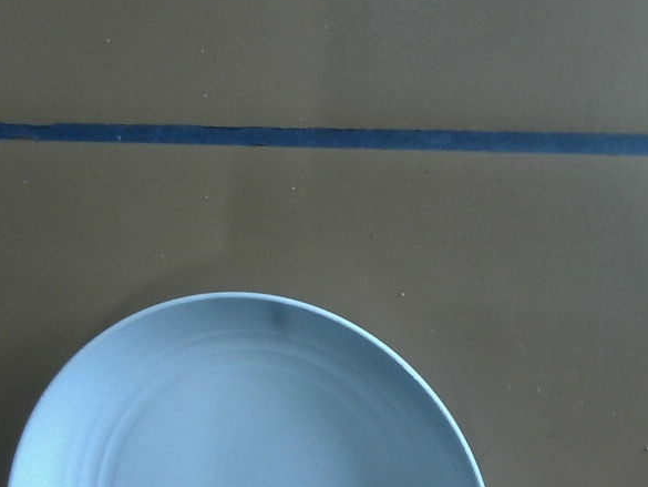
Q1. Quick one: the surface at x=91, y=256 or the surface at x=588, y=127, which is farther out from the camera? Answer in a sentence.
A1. Given the surface at x=588, y=127 and the surface at x=91, y=256, the farther one from the lens is the surface at x=91, y=256.

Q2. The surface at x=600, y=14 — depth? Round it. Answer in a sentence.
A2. Along the camera's viewing axis, the surface at x=600, y=14 is 9 inches out.

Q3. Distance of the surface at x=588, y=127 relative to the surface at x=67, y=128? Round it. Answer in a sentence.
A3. The straight-line distance between the surface at x=67, y=128 and the surface at x=588, y=127 is 11 inches.

